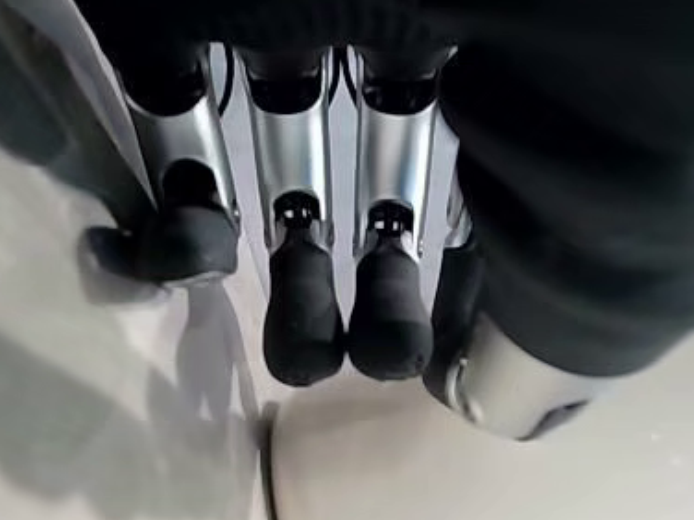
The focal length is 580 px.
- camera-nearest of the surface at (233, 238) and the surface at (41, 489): the surface at (41, 489)
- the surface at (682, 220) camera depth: 2.4 inches
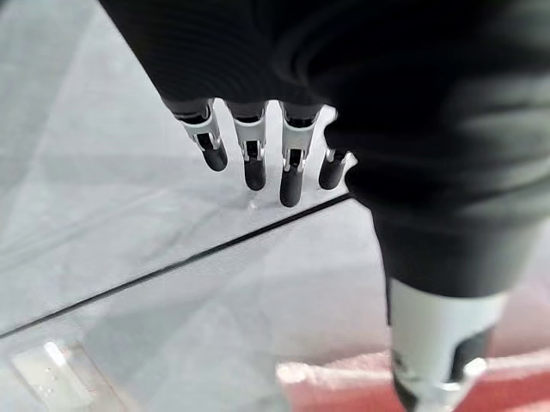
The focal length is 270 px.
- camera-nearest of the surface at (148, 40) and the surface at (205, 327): the surface at (148, 40)
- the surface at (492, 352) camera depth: 7.9 inches
